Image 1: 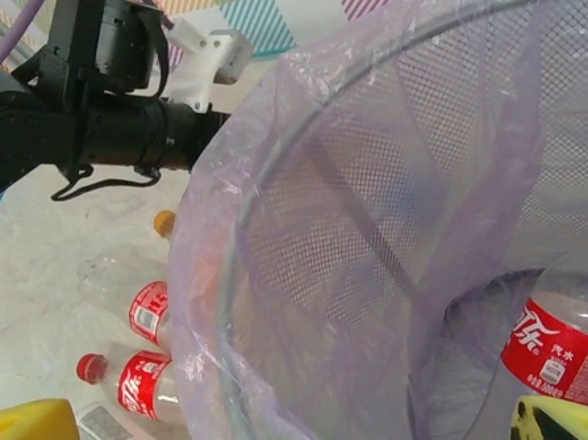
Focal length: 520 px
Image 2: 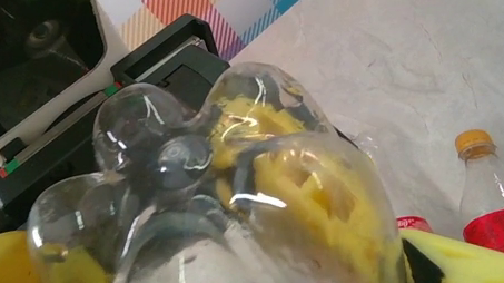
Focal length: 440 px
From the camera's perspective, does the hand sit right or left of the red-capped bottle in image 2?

left

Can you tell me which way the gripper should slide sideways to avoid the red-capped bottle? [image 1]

left

